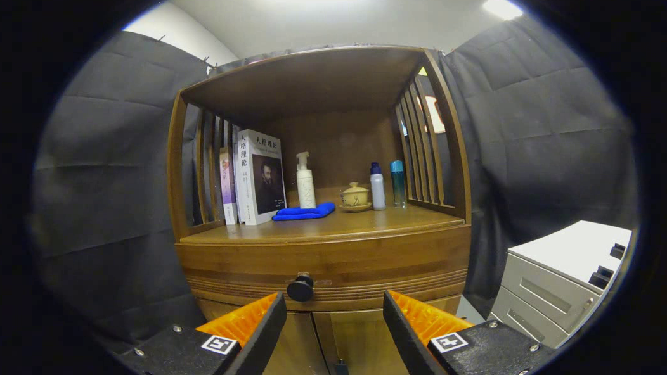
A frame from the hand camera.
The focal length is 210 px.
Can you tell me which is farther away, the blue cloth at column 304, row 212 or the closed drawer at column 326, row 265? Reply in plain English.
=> The blue cloth sits farther back.
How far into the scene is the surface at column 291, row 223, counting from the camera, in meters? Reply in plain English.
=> Its depth is about 0.44 metres.
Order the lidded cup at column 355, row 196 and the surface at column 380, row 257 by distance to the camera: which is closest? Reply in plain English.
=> The surface at column 380, row 257 is closer to the camera.
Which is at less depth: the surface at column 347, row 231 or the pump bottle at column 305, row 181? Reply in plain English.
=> That would be the surface at column 347, row 231.
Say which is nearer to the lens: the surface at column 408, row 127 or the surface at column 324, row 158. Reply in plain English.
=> The surface at column 408, row 127 is the nearer one.
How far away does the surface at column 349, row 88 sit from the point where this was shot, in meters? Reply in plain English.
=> I'd estimate 0.49 metres.
